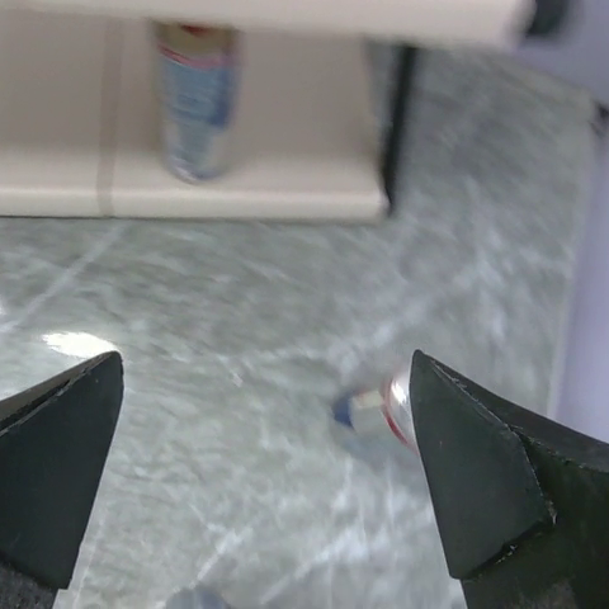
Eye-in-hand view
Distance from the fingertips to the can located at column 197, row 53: 210 millimeters.
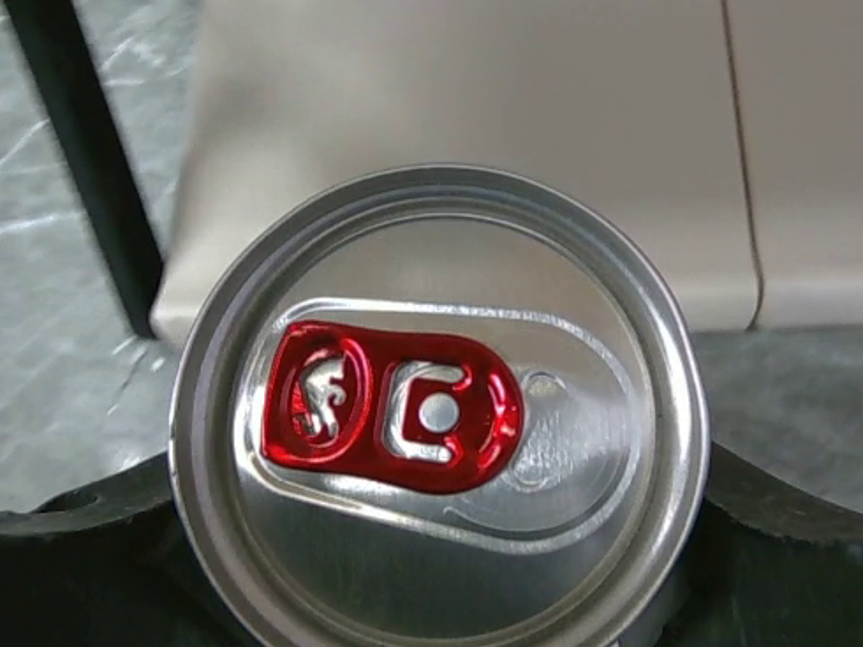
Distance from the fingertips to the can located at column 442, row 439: 76 millimeters.
